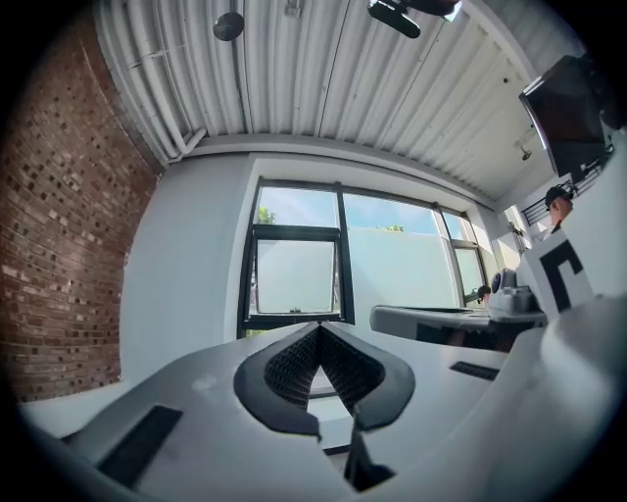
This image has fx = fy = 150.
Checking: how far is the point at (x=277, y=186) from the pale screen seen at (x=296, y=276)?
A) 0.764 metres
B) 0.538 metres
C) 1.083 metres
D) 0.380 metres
C
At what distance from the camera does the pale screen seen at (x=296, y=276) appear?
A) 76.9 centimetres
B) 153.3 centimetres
B
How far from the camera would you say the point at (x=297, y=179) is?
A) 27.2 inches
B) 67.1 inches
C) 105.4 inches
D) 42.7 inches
B
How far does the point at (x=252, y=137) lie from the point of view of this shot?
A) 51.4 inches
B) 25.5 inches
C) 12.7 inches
A
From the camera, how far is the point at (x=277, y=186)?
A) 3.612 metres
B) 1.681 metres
B
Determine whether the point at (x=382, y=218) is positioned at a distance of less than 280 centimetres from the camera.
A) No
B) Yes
B
